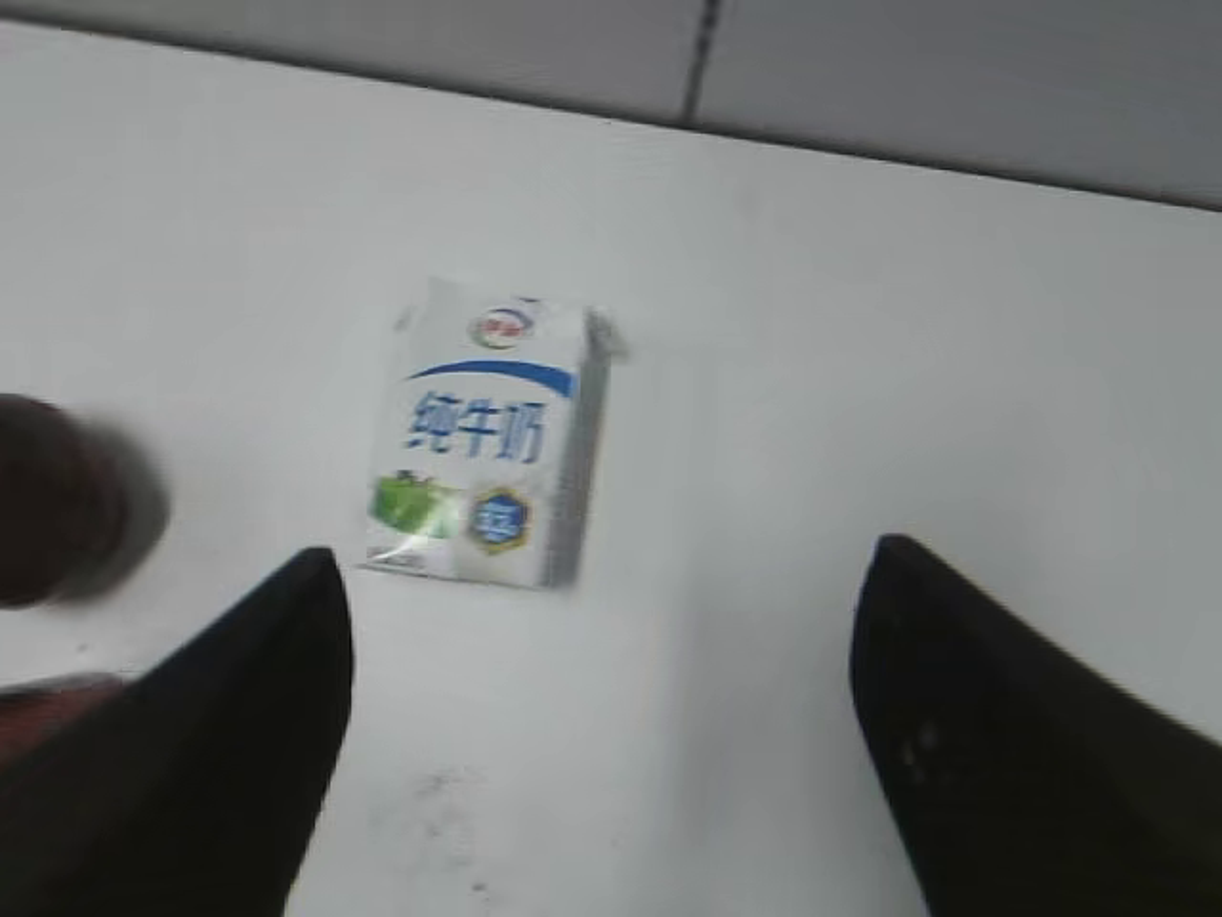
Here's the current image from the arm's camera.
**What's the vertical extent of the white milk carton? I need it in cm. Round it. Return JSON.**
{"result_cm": 4}

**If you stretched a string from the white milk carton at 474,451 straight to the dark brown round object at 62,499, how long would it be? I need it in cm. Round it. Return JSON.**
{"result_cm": 13}

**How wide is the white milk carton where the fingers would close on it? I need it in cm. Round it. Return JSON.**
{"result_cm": 7}

